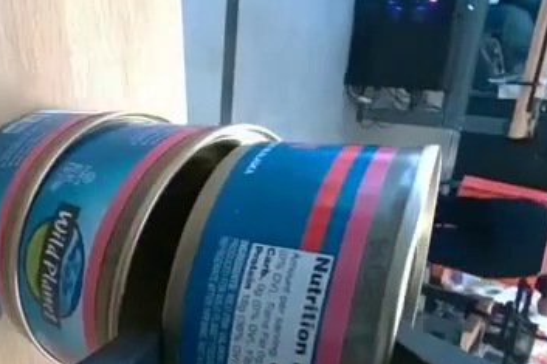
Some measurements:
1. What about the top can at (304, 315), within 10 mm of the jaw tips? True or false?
false
